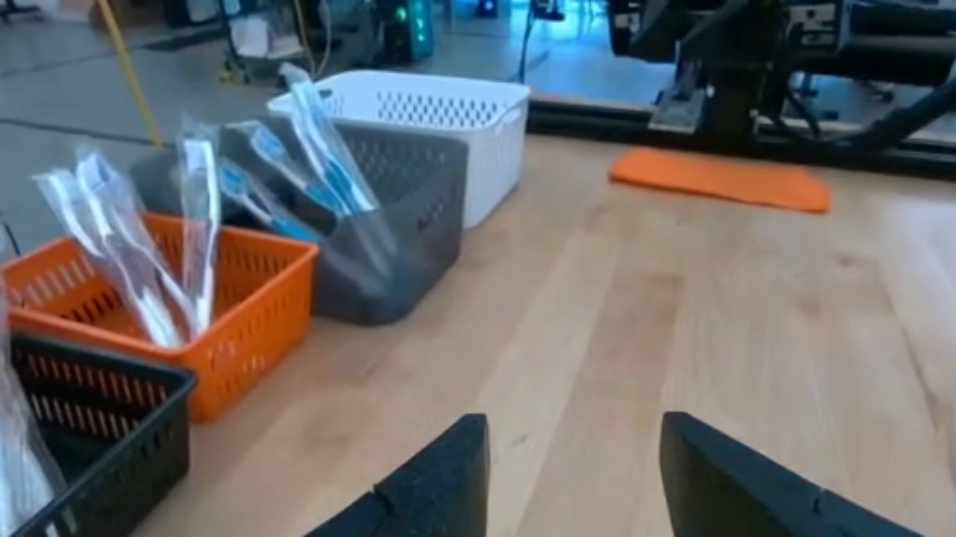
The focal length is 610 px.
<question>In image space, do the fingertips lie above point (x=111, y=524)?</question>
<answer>Yes</answer>
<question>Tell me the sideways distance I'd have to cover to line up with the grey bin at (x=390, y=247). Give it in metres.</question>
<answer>Left 0.084m</answer>
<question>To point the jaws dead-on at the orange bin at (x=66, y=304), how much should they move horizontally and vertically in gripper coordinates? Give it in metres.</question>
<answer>Left 0.278m; down 0.053m</answer>
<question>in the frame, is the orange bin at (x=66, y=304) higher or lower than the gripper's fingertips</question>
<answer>Higher</answer>
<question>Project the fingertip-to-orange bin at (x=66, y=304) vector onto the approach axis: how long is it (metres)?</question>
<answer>Approximately 0.244m</answer>
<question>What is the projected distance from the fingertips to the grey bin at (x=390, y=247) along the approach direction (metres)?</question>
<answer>Approximately 0.253m</answer>
